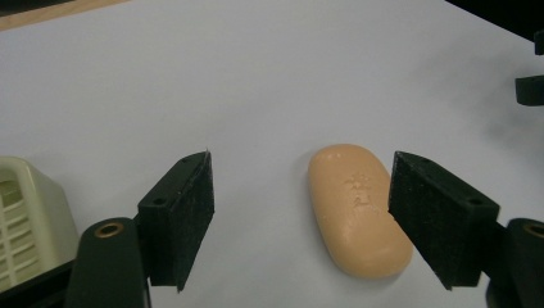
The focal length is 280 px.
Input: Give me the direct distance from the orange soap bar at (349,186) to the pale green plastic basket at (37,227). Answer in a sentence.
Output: That's roughly 7 inches.
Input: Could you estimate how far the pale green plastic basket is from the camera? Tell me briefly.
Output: Depth: 5 inches.
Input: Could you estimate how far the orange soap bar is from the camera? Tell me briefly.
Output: About 7 inches from the camera.
